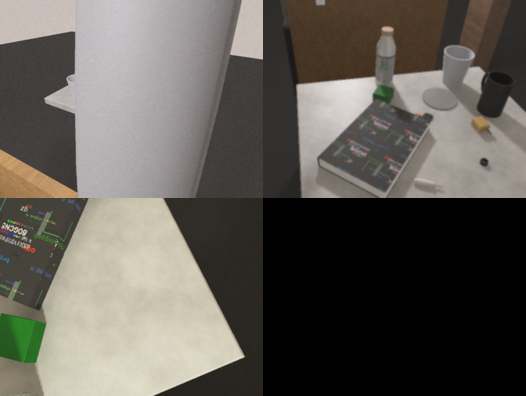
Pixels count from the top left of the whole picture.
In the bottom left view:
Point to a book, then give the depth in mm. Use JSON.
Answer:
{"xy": [21, 209], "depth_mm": 384}

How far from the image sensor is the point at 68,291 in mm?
380

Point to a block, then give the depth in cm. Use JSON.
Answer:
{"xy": [18, 339], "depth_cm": 34.6}

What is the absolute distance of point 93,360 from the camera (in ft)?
1.175

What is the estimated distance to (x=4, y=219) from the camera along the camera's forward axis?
38.5 cm

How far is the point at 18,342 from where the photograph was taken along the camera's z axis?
345mm

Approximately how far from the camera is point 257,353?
1.031 metres

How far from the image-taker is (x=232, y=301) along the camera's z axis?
1.077 meters

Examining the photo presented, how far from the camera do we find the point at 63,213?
14.66 inches

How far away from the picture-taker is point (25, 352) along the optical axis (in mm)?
342
